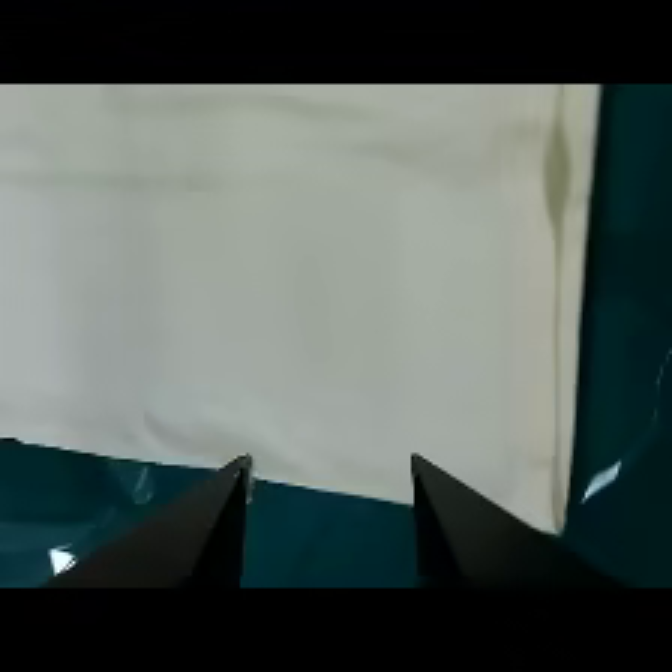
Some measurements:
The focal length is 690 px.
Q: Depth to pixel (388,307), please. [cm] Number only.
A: 31.1
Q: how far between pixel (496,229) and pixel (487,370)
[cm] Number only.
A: 6.0
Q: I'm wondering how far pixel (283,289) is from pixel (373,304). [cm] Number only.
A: 4.6
